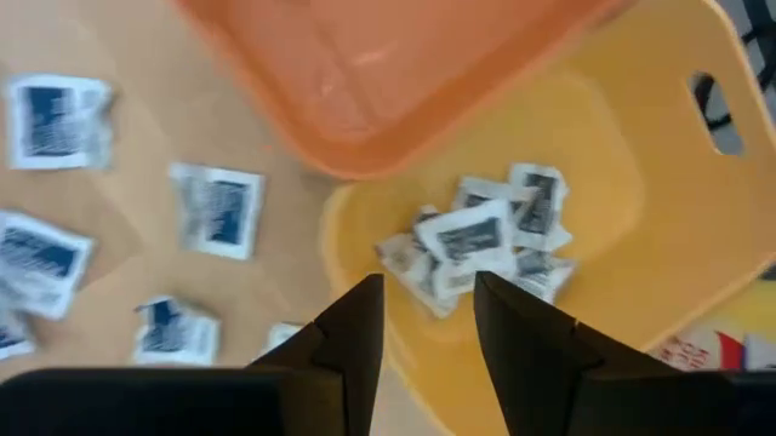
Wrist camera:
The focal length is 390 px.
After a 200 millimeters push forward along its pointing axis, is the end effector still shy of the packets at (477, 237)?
no
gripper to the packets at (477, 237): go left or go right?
right
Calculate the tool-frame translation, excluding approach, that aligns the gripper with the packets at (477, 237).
38 millimeters to the right and 30 millimeters down
